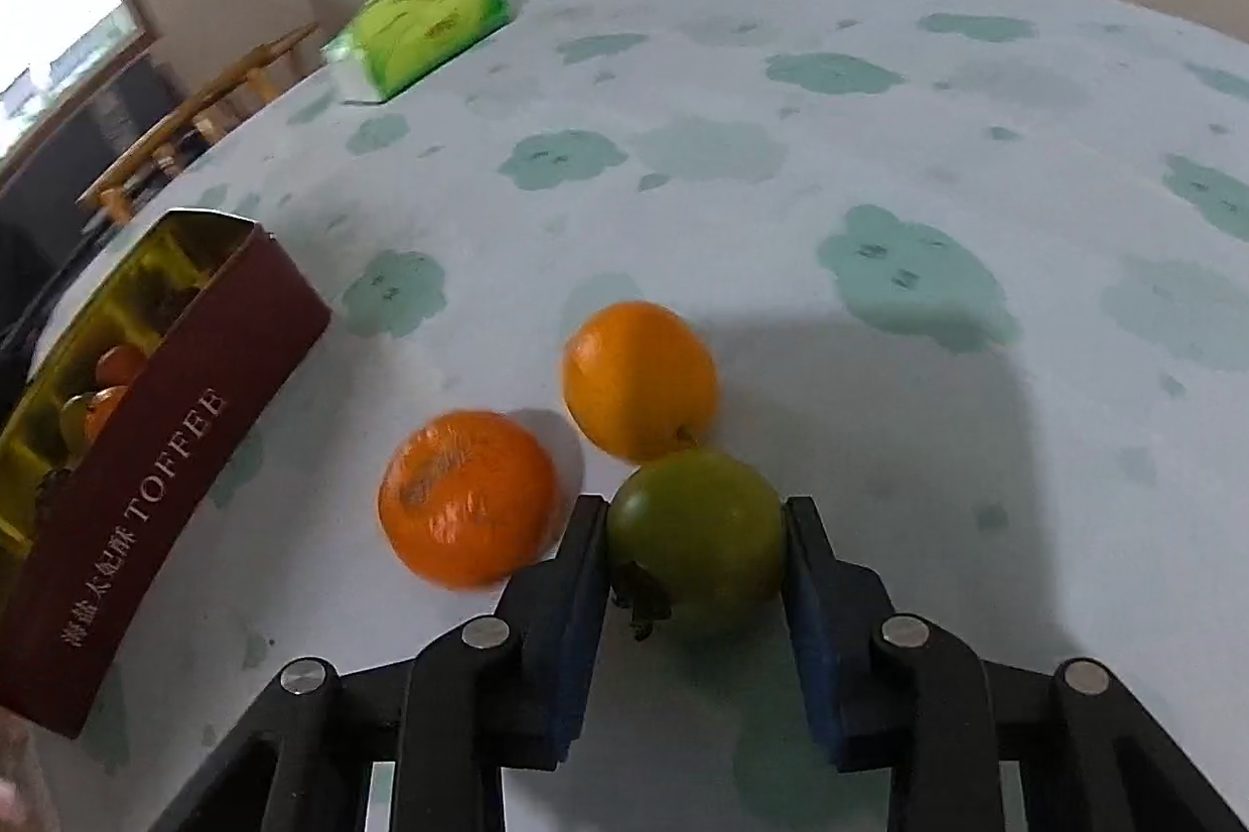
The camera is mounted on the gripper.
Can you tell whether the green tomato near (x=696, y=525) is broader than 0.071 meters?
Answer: no
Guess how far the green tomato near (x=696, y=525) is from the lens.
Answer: approximately 0.102 meters
